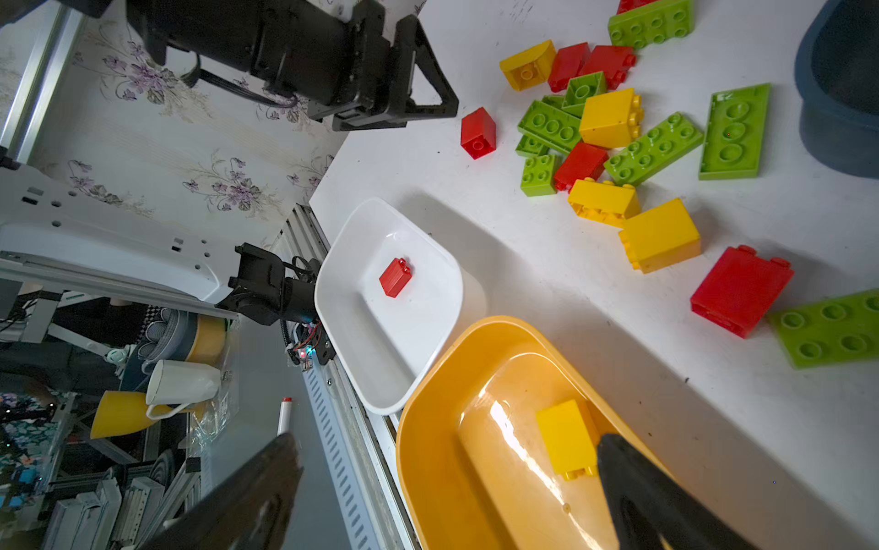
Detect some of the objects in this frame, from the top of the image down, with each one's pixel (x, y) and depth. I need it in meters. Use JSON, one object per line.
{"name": "green toy brick", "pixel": [658, 21], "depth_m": 0.270}
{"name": "red toy brick", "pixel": [568, 61], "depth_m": 0.326}
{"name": "red toy brick", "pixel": [615, 62], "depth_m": 0.292}
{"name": "yellow toy brick", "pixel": [531, 67], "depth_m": 0.350}
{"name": "green toy brick", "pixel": [580, 89], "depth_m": 0.300}
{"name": "yellow toy brick", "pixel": [612, 120], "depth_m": 0.260}
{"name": "green toy brick", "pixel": [558, 129], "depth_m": 0.306}
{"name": "green toy brick", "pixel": [734, 133], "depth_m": 0.223}
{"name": "green toy brick", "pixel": [676, 136], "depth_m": 0.245}
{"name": "red toy brick", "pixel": [478, 137], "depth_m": 0.365}
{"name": "green toy brick", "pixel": [527, 147], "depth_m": 0.337}
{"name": "red toy brick", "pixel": [585, 160], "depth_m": 0.282}
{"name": "green toy brick", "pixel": [539, 172], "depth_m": 0.302}
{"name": "yellow toy brick", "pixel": [607, 203], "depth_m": 0.243}
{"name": "yellow toy brick", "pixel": [665, 235], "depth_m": 0.212}
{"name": "red toy brick", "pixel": [398, 274], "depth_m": 0.400}
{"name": "red toy brick", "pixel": [742, 287], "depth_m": 0.180}
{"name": "white mug", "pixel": [185, 383], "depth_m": 0.653}
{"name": "yellow toy brick", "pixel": [571, 437], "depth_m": 0.211}

